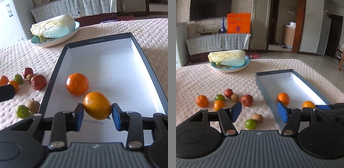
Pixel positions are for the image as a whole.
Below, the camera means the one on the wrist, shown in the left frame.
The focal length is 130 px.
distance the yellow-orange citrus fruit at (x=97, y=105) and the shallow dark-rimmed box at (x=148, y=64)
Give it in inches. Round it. It comes to 5 in.
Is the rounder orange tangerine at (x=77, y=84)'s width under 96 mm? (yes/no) yes
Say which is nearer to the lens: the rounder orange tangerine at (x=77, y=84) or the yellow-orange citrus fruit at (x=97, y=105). Closer: the yellow-orange citrus fruit
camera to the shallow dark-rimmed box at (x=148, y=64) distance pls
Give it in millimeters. I'd say 211 mm.
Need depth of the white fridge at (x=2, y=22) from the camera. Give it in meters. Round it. 1.48 m or so.
